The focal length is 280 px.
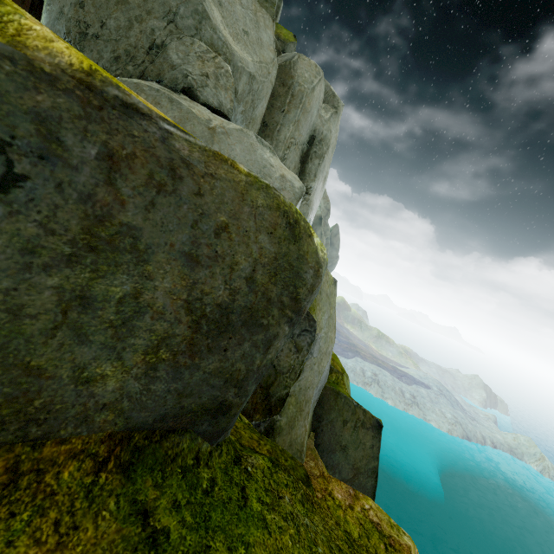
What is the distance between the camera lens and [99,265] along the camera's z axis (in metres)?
0.86

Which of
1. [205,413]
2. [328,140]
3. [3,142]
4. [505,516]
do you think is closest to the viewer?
[3,142]

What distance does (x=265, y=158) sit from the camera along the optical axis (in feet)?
18.7

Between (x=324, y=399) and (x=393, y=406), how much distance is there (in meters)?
42.8

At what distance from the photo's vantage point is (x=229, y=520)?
3.16 ft

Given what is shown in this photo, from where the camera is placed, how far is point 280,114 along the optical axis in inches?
400

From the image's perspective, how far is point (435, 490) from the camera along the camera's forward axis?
35250 millimetres

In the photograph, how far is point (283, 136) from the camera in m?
10.4

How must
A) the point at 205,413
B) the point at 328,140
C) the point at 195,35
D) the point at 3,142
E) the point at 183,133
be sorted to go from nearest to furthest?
the point at 3,142
the point at 183,133
the point at 205,413
the point at 195,35
the point at 328,140

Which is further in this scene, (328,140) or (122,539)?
(328,140)

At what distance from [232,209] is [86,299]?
58 centimetres

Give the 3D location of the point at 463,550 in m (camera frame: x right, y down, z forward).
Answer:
(23.80, 34.96, 35.34)

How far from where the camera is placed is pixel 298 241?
133 centimetres

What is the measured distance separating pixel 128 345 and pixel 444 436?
190 ft

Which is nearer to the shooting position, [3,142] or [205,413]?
[3,142]

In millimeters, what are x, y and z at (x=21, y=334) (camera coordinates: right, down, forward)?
(-704, 158, 763)

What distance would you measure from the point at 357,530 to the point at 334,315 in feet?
22.5

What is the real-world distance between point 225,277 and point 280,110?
1093 cm

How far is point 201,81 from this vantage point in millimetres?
5461

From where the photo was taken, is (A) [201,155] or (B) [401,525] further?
(B) [401,525]

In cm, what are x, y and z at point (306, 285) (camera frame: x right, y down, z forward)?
(14, 4, 134)

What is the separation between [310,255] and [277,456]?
3.06 metres

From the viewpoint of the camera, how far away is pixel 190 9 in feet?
18.7
